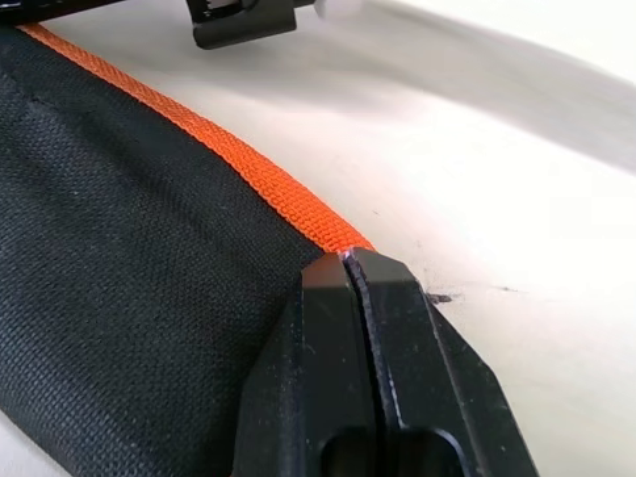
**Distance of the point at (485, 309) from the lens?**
4.5 inches

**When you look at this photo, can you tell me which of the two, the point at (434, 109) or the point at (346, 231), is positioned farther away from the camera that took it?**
the point at (434, 109)

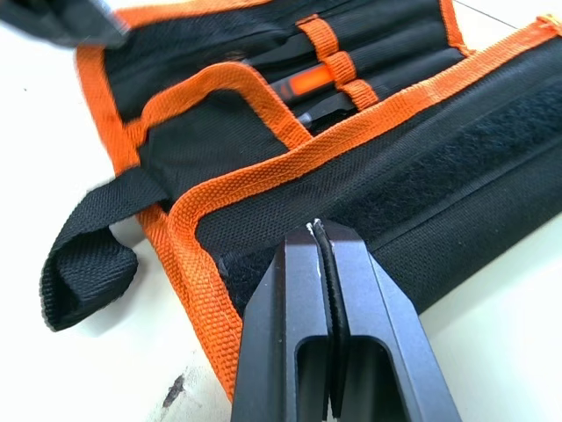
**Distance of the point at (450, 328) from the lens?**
3.8 inches

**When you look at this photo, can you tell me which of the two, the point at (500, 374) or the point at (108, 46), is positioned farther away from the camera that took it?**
the point at (108, 46)

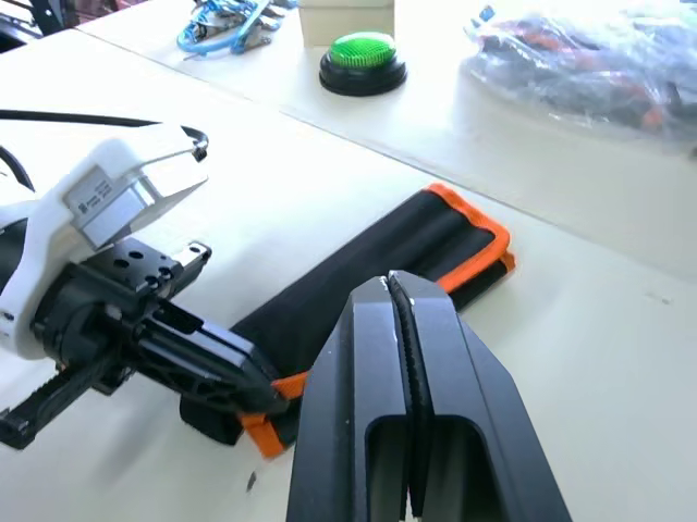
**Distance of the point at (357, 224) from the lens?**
11.3 inches

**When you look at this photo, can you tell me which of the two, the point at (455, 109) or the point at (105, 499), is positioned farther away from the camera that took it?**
the point at (455, 109)

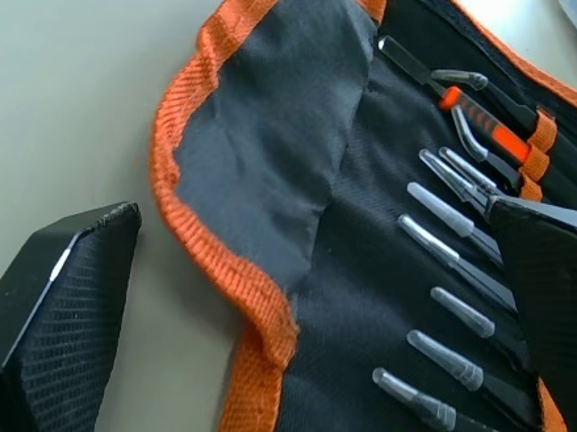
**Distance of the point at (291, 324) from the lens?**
4.2 inches

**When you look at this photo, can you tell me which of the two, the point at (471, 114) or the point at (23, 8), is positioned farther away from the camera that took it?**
the point at (471, 114)

